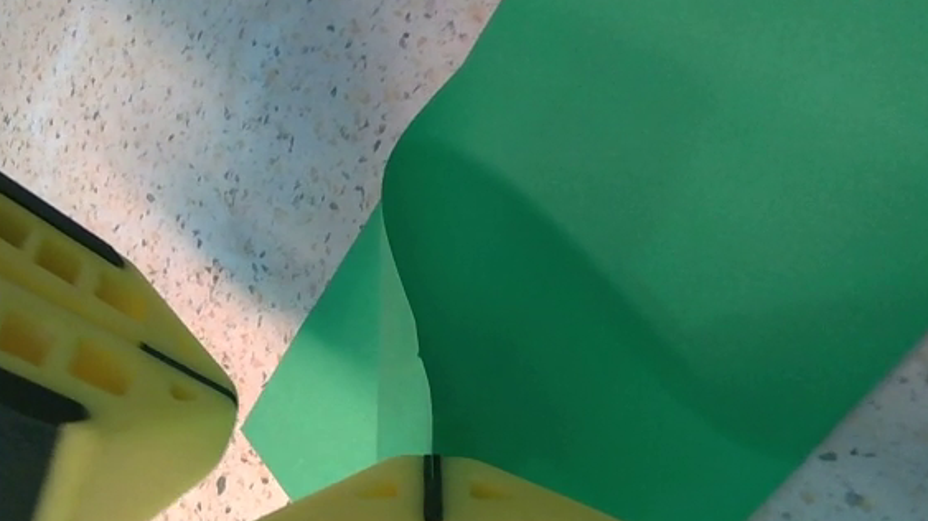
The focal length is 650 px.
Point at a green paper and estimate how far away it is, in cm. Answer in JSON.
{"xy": [666, 220], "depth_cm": 11.4}
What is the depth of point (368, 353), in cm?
14.9
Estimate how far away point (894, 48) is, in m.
0.097
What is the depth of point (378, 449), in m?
0.145
